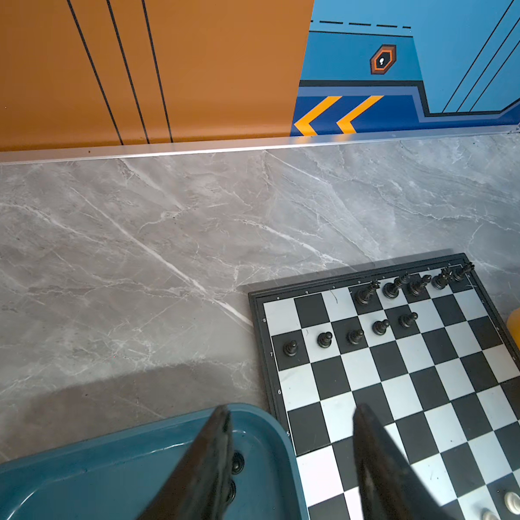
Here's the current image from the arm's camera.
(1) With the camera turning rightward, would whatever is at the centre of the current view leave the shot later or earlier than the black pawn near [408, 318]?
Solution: Earlier.
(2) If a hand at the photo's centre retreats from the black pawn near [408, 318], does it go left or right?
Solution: Left.
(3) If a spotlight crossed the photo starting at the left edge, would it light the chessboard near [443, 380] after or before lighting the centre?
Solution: After.
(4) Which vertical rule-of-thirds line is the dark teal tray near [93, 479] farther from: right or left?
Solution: Right.
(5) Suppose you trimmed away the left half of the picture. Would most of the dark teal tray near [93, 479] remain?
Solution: No.
